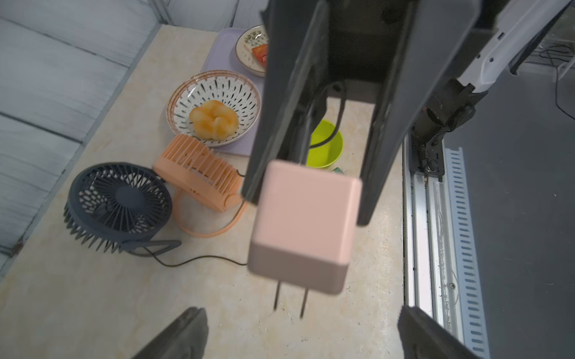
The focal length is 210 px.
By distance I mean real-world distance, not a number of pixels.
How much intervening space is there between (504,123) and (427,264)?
15.48 inches

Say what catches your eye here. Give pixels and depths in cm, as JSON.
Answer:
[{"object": "pink plug", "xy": [305, 219], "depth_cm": 7.5}, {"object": "dark desk fan", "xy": [117, 203], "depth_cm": 32.7}, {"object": "peach fan", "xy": [198, 170], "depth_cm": 31.5}]

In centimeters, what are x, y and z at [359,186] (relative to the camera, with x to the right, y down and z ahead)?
(2.6, 0.3, 7.6)

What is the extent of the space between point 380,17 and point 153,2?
2.517ft

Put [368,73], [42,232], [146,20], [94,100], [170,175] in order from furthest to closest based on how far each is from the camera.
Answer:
[146,20]
[94,100]
[42,232]
[170,175]
[368,73]

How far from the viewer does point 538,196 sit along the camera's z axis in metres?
0.42

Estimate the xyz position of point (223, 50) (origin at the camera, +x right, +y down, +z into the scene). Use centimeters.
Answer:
(-16.9, -32.3, 60.1)

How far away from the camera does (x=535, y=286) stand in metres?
0.35

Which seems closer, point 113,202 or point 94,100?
point 113,202

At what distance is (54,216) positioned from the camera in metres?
0.42

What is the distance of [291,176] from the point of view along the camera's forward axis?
7.9cm

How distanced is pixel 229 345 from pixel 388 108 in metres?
0.39

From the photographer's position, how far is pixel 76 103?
488mm

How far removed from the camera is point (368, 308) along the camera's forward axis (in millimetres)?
349

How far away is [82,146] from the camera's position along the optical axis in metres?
0.49

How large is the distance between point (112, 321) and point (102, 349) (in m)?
0.04

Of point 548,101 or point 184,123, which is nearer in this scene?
point 184,123

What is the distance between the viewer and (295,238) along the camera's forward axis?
75 millimetres
